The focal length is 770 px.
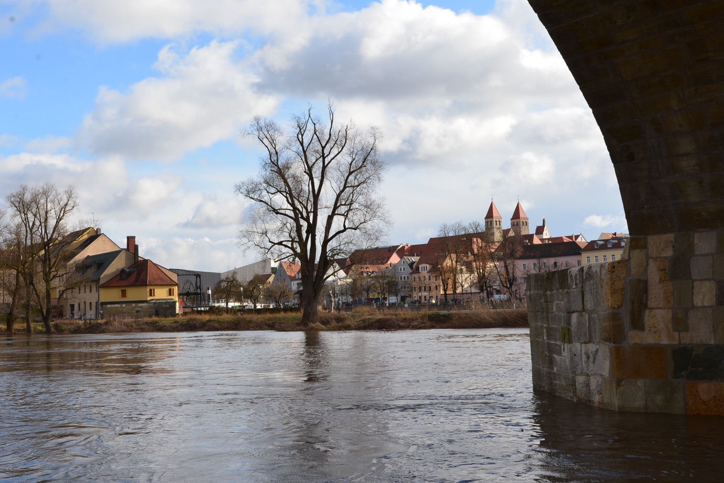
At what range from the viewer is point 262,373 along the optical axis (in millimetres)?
13437

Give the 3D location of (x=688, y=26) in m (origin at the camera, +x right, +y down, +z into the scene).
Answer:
(2.77, -1.83, 6.72)

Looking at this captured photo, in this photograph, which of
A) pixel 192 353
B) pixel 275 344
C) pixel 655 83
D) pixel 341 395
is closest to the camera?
pixel 655 83

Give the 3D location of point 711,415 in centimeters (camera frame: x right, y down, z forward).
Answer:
(309, 154, 711)

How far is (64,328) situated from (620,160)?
46.4 metres

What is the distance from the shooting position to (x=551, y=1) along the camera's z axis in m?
7.13

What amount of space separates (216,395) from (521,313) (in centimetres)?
2479

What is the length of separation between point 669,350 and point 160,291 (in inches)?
2781

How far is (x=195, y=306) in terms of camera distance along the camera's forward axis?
71857 millimetres

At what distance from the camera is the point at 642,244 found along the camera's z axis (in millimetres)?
7570

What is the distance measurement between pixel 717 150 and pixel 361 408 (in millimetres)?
4300

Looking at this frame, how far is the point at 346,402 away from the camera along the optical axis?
8.95 meters

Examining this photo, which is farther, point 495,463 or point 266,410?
point 266,410

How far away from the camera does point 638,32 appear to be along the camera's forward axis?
6.97m

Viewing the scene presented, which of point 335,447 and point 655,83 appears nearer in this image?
point 335,447

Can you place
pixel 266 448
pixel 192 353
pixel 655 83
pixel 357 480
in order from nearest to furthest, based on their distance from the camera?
pixel 357 480 → pixel 266 448 → pixel 655 83 → pixel 192 353

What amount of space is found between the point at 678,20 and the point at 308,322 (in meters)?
34.8

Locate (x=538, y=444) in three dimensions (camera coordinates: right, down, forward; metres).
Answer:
(1.35, 1.55, 6.06)

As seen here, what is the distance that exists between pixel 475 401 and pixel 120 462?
461 centimetres

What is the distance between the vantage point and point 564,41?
7.37 meters

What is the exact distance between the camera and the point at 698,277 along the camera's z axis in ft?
23.8

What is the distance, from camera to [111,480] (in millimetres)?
4847

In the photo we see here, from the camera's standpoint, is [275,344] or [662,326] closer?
[662,326]
